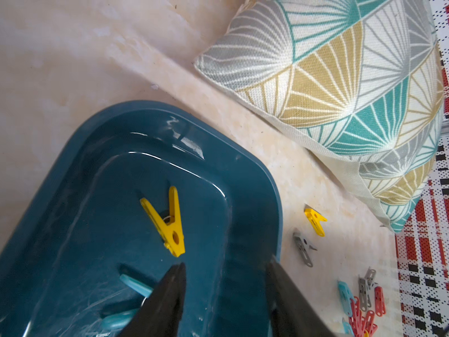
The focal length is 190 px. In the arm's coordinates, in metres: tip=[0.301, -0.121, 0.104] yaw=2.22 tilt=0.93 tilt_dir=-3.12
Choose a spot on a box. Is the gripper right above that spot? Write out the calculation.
Box: at (275, 203)
Going straight down, the gripper lands at: (161, 249)
Offset right in the image: about 0.081 m
Offset up in the image: about 0.037 m
Image right, in the arm's axes = (cos(yaw), sin(yaw)) = (cos(2.22), sin(2.22)) = (-0.605, 0.797)
Image up, in the arm's axes = (-sin(yaw), cos(yaw)) = (-0.797, -0.605)
Move = offset right * image right + offset up * image up = 0.081 * (-0.605, 0.797) + 0.037 * (-0.797, -0.605) = (-0.078, 0.042) m
Target = tip + move = (0.301, -0.121) + (-0.078, 0.042) = (0.223, -0.079) m
Distance to move = sqrt((-0.078)^2 + 0.042^2) = 0.089 m
Lined up (within 0.02 m)? 0.089 >= 0.02, so no
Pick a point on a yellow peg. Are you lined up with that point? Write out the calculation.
Yellow peg: at (169, 224)
Going straight down, the gripper lands at: (161, 249)
Offset right in the image: about 0.002 m
Offset up in the image: about 0.020 m
Image right, in the arm's axes = (cos(yaw), sin(yaw)) = (cos(2.22), sin(2.22)) = (-0.605, 0.797)
Image up, in the arm's axes = (-sin(yaw), cos(yaw)) = (-0.797, -0.605)
Move = offset right * image right + offset up * image up = 0.002 * (-0.605, 0.797) + 0.020 * (-0.797, -0.605) = (-0.017, -0.011) m
Target = tip + move = (0.301, -0.121) + (-0.017, -0.011) = (0.284, -0.132) m
Distance to move = sqrt((-0.017)^2 + (-0.011)^2) = 0.02025 m
Lined up (within 0.02 m)? 0.02025 >= 0.02, so no
